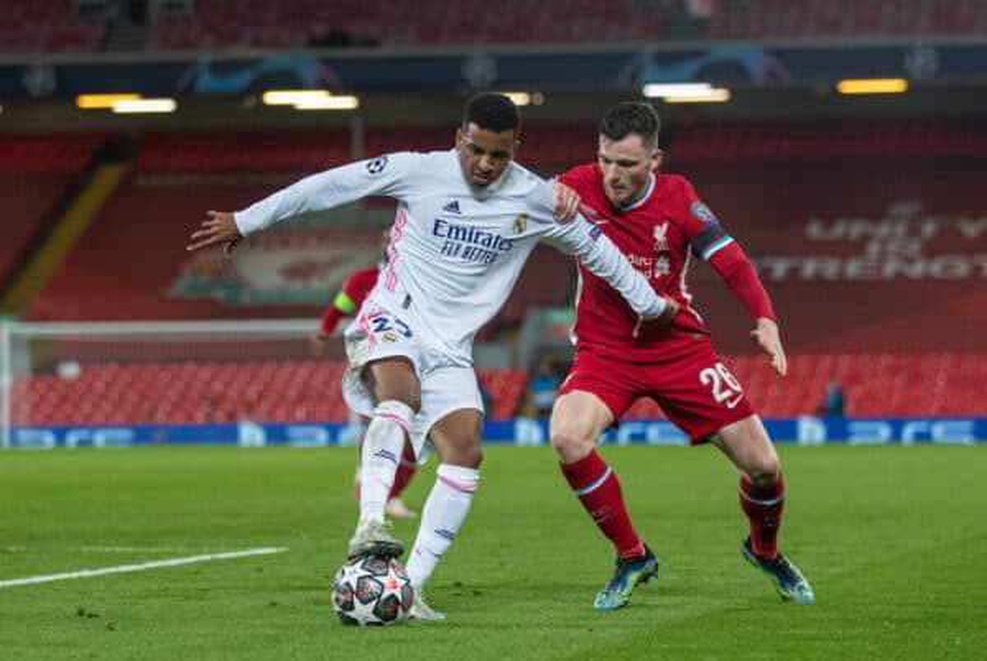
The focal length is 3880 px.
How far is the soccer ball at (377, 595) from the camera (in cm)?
1382.8
